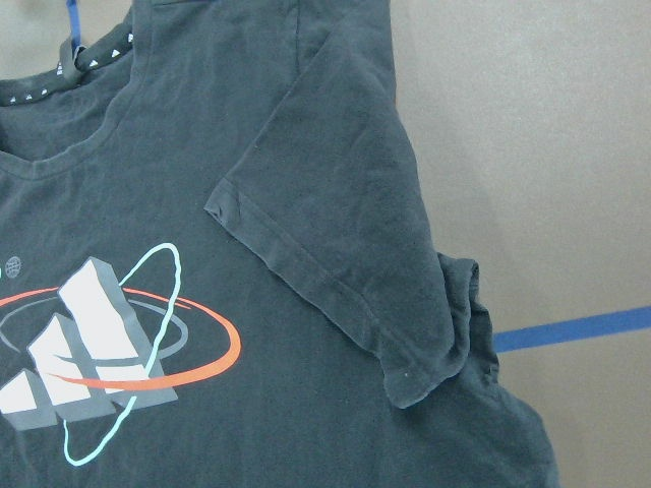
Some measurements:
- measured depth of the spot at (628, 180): 234 millimeters.
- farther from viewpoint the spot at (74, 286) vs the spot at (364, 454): The spot at (74, 286).
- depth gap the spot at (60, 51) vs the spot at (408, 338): 162 millimeters.
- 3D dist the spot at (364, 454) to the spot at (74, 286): 242 millimeters.
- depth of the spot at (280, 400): 275 millimeters.
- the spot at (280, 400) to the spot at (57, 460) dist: 180 millimeters.
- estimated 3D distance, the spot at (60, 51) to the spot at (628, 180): 429 millimeters.
